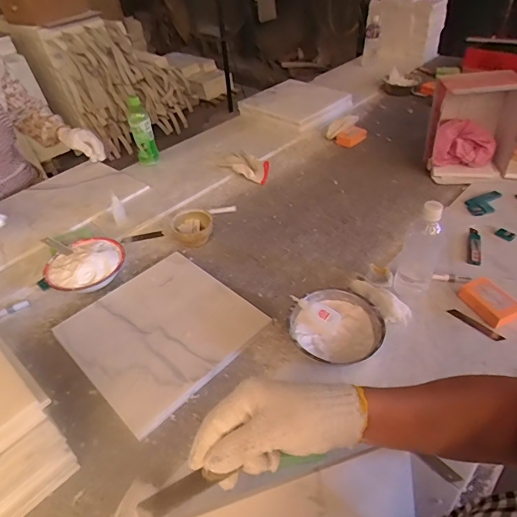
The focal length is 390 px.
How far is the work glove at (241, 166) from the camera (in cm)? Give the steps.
Edges: (220, 160), (268, 177)
Physical span ≈ 15.4 cm
Apparent span = √((268 - 220)² + (177 - 160)²) = 51 px
Distance from the camera = focal length · physical span / apparent span = 390 · 15.4 / 51 = 117.8 cm
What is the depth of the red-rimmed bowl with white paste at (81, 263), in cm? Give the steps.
Edges: (51, 288), (119, 242)
Physical span ≈ 18.3 cm
Apparent span = √((119 - 51)² + (288 - 242)²) = 82 px
Distance from the camera = focal length · physical span / apparent span = 390 · 18.3 / 82 = 87.0 cm
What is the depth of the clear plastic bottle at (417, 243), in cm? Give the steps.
Edges: (439, 202), (401, 297)
Physical span ≈ 19.8 cm
Apparent span = √((439 - 401)² + (297 - 202)²) = 102 px
Distance from the camera = focal length · physical span / apparent span = 390 · 19.8 / 102 = 75.7 cm
